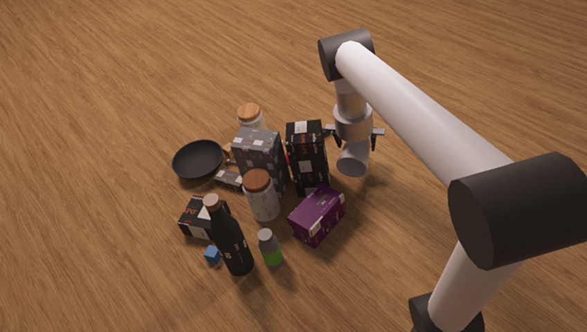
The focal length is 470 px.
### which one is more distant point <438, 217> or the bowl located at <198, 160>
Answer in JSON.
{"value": "bowl located at <198, 160>"}

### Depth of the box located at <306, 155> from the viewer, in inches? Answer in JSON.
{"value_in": 40.3}

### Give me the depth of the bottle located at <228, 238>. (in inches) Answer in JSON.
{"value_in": 35.9}

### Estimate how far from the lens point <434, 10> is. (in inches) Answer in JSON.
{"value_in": 62.4}

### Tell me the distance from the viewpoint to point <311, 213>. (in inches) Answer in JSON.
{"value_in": 39.7}

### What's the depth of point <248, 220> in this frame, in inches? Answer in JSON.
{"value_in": 43.8}

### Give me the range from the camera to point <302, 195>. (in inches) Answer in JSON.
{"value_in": 44.3}

